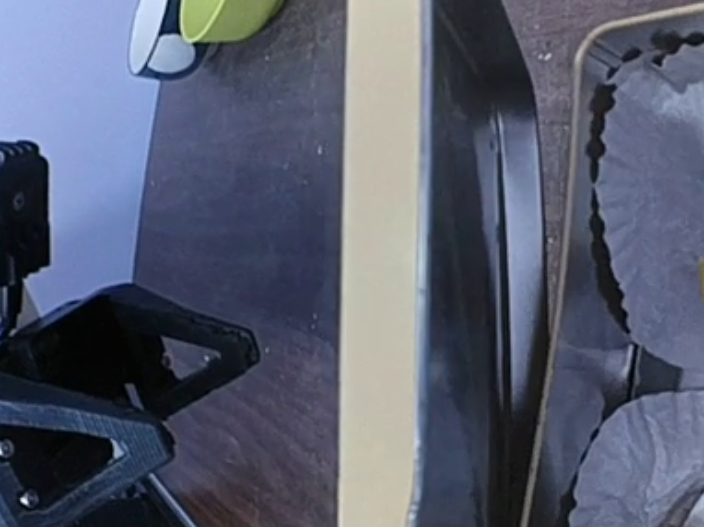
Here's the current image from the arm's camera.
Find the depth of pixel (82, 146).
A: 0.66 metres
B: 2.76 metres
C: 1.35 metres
A

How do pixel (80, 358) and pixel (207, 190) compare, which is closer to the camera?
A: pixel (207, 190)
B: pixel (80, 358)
B

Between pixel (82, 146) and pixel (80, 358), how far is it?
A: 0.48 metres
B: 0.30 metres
A

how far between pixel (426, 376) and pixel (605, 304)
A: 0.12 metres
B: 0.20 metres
A

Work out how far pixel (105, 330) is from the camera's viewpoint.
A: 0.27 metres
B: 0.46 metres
A

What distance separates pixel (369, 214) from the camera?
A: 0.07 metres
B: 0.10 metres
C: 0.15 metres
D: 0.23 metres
A

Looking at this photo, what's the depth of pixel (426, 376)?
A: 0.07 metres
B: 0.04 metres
A

